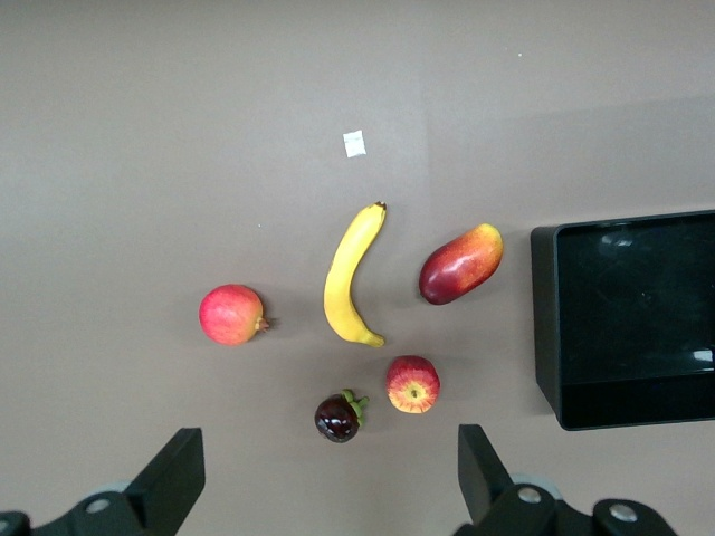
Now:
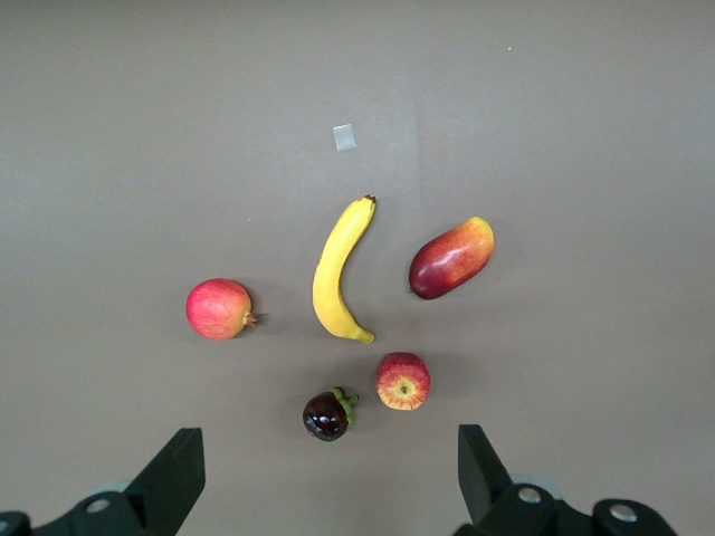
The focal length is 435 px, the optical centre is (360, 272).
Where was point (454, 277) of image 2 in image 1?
[463, 284]
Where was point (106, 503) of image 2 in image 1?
on the gripper
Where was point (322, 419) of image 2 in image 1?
[334, 421]
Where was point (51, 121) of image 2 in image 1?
[62, 127]
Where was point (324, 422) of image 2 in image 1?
[336, 425]
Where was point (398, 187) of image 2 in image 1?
[408, 193]
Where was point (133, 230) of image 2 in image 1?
[145, 236]
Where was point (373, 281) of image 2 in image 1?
[383, 287]
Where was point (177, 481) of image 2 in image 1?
on the gripper
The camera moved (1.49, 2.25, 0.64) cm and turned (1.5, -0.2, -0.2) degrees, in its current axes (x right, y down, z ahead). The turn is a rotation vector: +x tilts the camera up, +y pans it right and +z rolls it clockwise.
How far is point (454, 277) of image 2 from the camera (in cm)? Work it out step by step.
Match in image 1: (463, 284)
Lens distortion: small
Without the rotation = (463, 284) rotated by (-1.5, 0.2, 0.2) degrees = (465, 296)
Shift in y = 296 - 277 = 19 px
Pixels from centre = 296 - 272 = 24 px
Depth = (focal length · move down - pixels from centre · move ahead) / shift = (435 · 2.25 - 24 · 0.64) / 19 = (978.75 - 15.36) / 19 = 963.39 / 19 = 50.7 cm
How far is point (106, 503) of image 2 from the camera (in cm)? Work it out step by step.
Match in image 1: it moves with the camera, so can't triangulate
Estimated depth ≈ 10.3 cm
